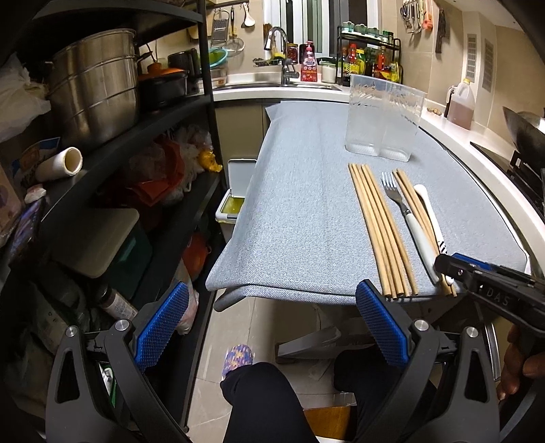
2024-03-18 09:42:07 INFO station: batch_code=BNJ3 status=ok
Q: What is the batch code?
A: The batch code is BNJ3.
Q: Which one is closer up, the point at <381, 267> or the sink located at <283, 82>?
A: The point at <381, 267> is nearer the lens.
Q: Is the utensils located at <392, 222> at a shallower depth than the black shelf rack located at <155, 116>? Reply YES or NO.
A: YES
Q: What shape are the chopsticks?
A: Long, thin and straight
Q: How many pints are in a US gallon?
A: There are eight pints in a US gallon.
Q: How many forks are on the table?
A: There is one fork on the table.
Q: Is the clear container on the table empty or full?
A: The clear container is empty.
